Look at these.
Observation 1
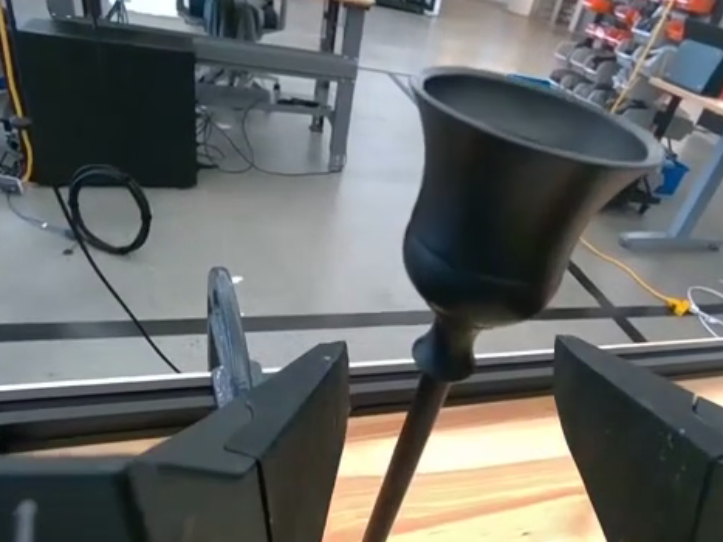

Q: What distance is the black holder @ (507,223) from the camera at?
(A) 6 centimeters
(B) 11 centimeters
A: (A)
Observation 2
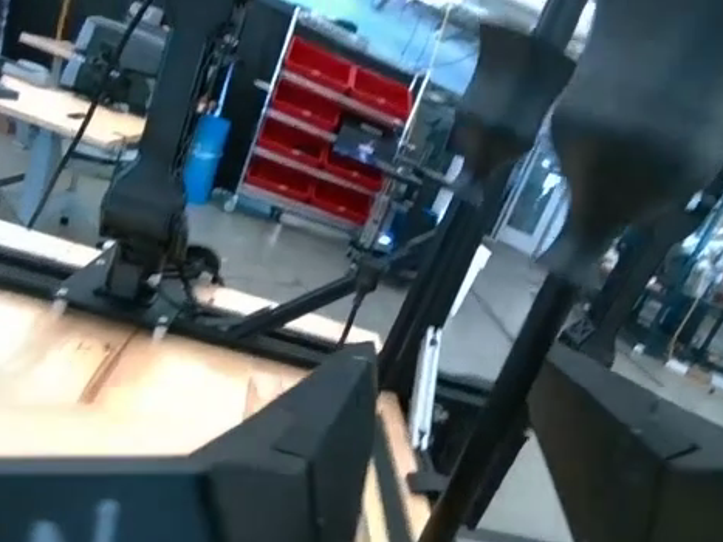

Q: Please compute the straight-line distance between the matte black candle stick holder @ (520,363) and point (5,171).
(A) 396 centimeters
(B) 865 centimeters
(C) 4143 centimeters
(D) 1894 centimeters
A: (A)
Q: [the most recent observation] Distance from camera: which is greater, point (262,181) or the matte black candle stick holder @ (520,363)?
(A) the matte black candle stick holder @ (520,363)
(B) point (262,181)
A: (B)
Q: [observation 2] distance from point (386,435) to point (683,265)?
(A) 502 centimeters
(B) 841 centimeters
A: (A)
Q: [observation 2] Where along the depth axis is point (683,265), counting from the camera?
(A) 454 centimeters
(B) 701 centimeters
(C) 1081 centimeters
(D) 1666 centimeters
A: (A)
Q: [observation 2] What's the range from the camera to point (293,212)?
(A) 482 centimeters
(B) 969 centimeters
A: (A)
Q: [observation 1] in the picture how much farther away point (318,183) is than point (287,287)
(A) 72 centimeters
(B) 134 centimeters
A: (A)
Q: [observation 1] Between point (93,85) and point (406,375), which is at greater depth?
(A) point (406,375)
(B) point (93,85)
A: (B)
